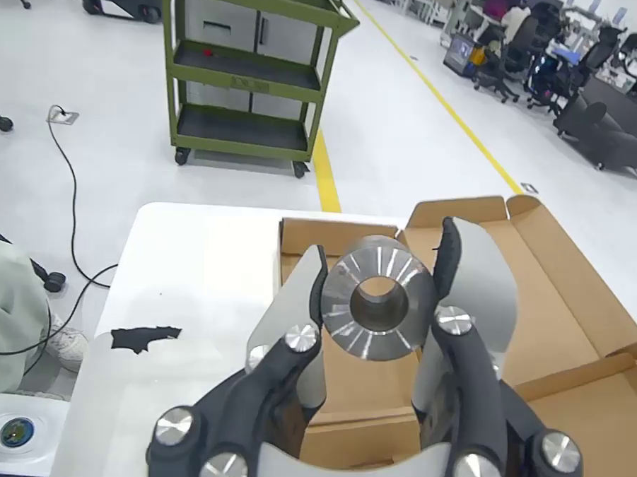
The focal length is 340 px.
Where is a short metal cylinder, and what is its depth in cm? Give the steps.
Location: (384, 322)
Endpoints: (338, 344), (421, 262)
Size in the image = √((421 − 338)² + (344 − 262)²) = 117 px
Real size ≈ 3.8 cm
Distance = focal length × real size / size in the image = 340 × 3.8 / 117 = 11.0 cm
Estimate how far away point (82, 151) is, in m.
1.46
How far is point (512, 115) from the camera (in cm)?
340.4
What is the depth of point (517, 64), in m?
3.50
